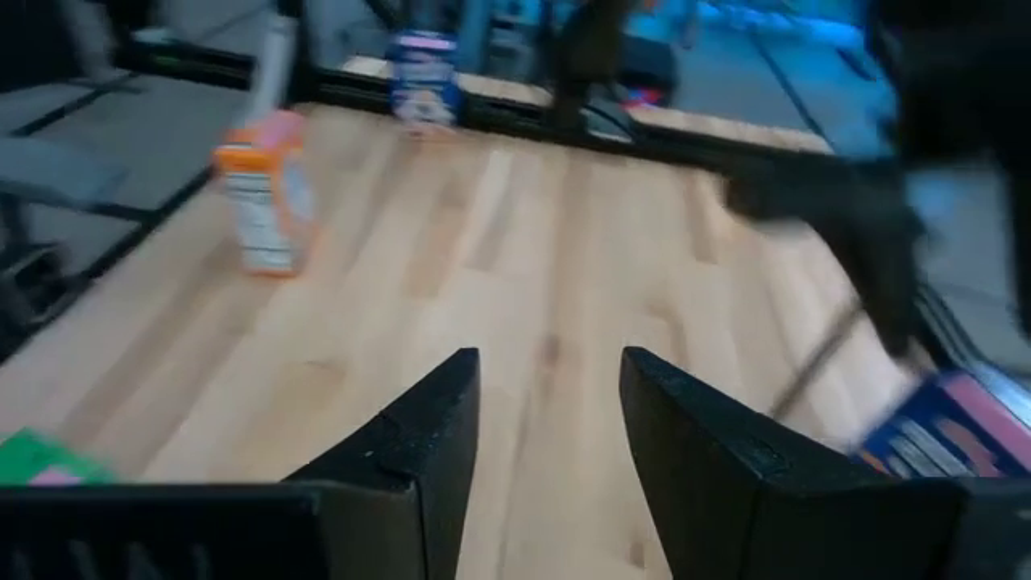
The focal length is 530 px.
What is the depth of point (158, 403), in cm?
35.6
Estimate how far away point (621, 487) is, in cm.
35.0
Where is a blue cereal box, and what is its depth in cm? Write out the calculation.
Pixel: (424, 91)
Edge pixels: (426, 31), (426, 136)
Size in the image = 136 - 31 = 105 px
Physical size ≈ 12.1 cm
Depth = focal length × physical size / size in the image = 530 × 12.1 / 105 = 61.1 cm
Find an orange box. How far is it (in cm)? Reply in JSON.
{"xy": [260, 152], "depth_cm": 37.9}
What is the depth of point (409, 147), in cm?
65.7
